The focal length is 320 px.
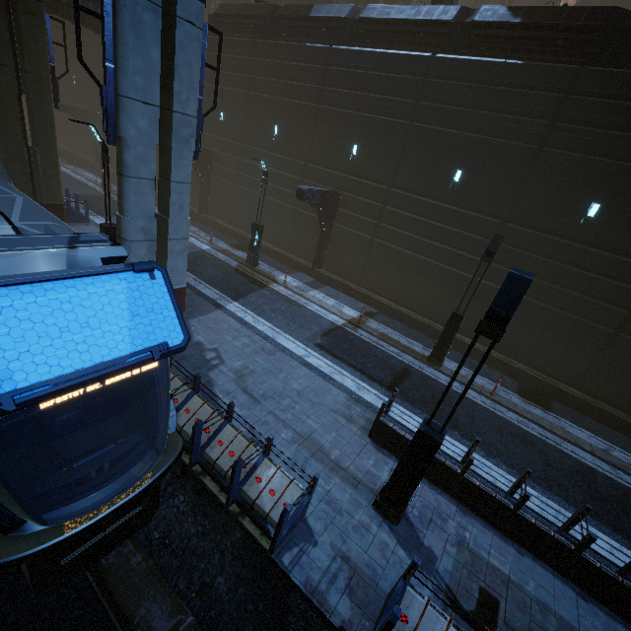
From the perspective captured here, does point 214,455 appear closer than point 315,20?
Yes

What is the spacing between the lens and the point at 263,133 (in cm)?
2156

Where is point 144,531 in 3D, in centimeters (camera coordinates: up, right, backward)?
(-439, -347, -640)

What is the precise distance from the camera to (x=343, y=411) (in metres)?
9.52

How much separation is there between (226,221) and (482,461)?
77.9ft

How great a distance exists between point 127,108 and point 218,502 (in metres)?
9.37

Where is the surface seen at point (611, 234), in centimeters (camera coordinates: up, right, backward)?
(331, 1206, -1284)

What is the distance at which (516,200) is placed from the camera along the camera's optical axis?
14398 mm

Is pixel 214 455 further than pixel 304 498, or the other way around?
pixel 214 455

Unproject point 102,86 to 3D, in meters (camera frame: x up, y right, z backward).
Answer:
(5.40, -5.02, -7.43)

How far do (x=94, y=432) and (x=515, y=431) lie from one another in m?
12.0

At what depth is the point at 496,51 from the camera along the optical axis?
45.2 ft

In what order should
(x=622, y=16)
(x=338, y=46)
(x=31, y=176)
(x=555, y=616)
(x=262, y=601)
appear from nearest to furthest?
(x=262, y=601) → (x=555, y=616) → (x=622, y=16) → (x=31, y=176) → (x=338, y=46)

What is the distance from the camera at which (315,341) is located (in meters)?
12.7

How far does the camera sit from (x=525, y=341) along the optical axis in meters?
15.5

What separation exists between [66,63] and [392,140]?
51.6ft

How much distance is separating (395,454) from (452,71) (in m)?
16.6

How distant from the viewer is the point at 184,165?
953 cm

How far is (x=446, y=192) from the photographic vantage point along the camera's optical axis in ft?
52.4

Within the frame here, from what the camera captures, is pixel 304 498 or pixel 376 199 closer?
pixel 304 498

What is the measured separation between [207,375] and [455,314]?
30.7ft

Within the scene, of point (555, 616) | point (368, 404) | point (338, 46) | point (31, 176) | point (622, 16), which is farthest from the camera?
point (338, 46)

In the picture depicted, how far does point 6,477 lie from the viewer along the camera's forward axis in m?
3.26
